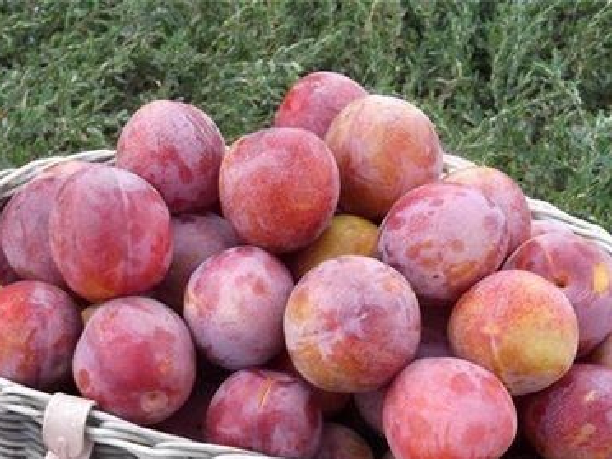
As the crow flies, the pile of plum seen at [315, 296] to the fruit in basket seen at [351, 324] is 2.0cm.
The depth of the fruit in basket seen at [351, 324] is 64.4cm.
Relative to the camera, the pile of plum seen at [315, 296] sits at a depth of 65.5cm.
In this image, the depth of the surface at [231, 346] is roughly 68.0cm.
